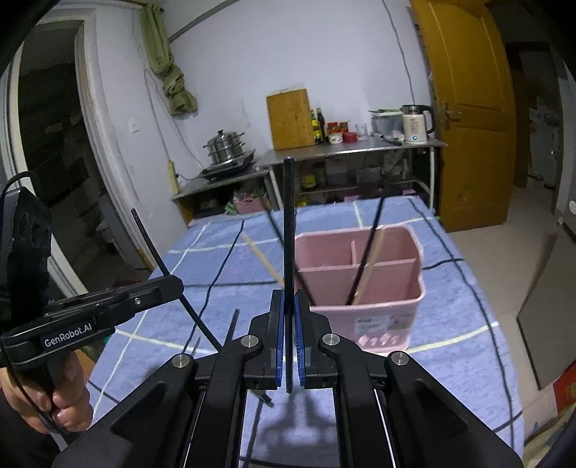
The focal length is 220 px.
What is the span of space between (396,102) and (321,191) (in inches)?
36.33

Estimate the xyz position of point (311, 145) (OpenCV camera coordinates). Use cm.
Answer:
(17.8, -68.7, 146.0)

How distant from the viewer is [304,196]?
1.669 m

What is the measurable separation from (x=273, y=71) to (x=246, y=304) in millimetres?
1612

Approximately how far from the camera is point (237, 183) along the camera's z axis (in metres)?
1.441

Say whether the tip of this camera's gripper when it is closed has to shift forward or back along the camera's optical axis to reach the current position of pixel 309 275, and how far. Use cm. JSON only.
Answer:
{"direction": "forward", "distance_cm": 12.2}

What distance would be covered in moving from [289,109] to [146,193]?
3.692ft

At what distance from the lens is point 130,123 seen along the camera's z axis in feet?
3.245

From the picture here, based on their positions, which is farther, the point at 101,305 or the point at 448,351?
the point at 448,351

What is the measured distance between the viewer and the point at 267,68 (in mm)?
1247

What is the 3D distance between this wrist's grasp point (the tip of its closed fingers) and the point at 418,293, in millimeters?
157

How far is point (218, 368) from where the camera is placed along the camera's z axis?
0.062 m

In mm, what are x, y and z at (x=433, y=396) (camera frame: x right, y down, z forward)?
(46, 47, 44)

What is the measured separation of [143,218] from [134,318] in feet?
3.253

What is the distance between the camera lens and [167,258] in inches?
23.58

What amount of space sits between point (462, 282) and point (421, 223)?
0.197 metres

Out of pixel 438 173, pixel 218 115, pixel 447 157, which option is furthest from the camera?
pixel 218 115

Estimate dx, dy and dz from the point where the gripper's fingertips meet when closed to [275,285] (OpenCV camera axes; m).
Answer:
(-0.020, 0.045, 0.281)

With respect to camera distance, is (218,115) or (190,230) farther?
(218,115)

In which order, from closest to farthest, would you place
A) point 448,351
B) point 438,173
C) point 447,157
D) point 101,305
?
1. point 101,305
2. point 448,351
3. point 447,157
4. point 438,173

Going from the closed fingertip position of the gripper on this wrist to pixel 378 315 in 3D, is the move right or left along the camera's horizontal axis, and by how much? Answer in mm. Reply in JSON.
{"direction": "right", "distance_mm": 93}

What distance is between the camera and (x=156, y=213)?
127.0 cm

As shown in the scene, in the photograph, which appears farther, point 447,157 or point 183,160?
point 183,160

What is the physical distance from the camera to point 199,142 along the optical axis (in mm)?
1623

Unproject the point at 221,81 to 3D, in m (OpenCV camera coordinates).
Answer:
(-0.500, -1.240, 1.326)

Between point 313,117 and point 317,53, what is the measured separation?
52.2 centimetres

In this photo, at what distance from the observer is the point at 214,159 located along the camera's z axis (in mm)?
1384
